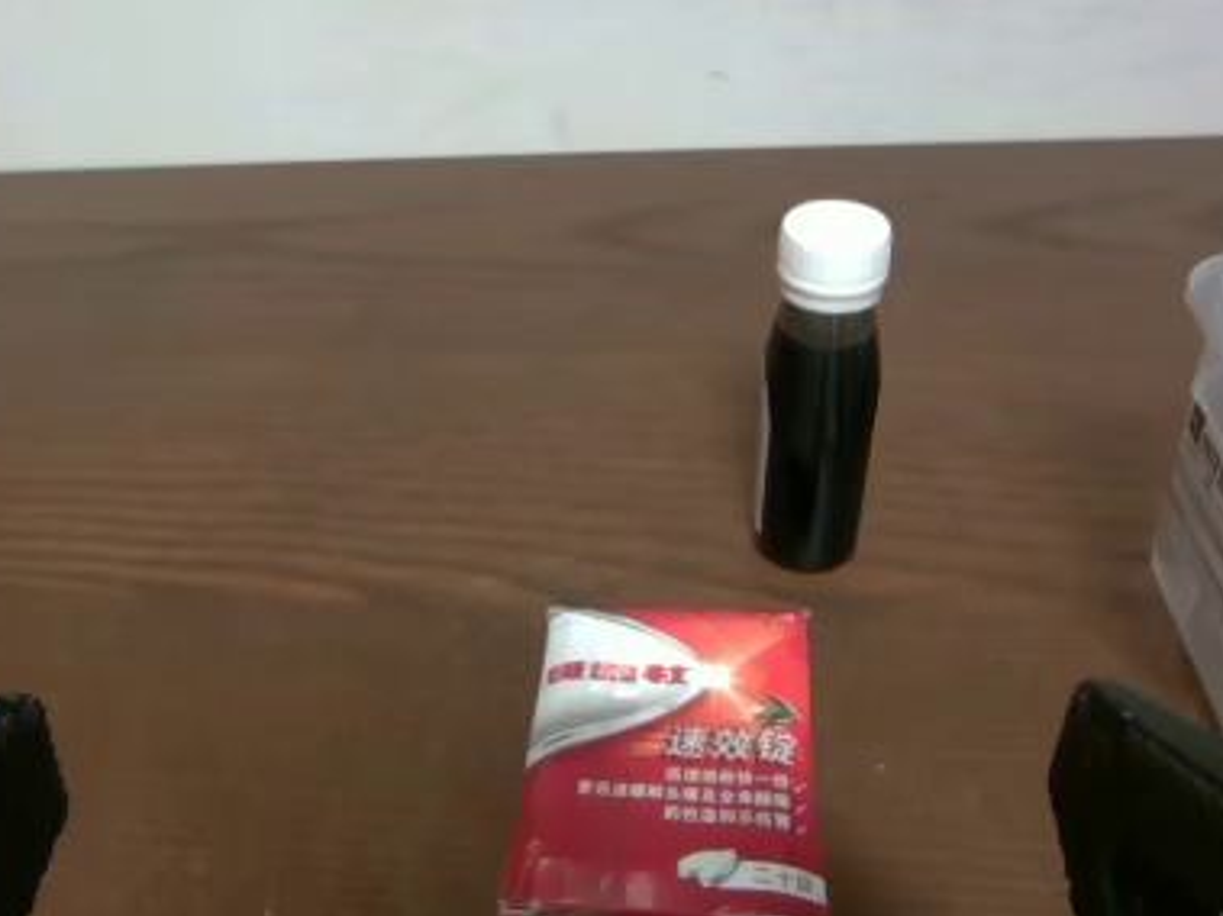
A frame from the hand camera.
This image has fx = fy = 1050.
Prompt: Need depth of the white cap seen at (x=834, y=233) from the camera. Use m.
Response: Around 0.281 metres.

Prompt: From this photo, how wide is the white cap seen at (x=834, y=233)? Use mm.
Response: Somewhere near 29 millimetres.

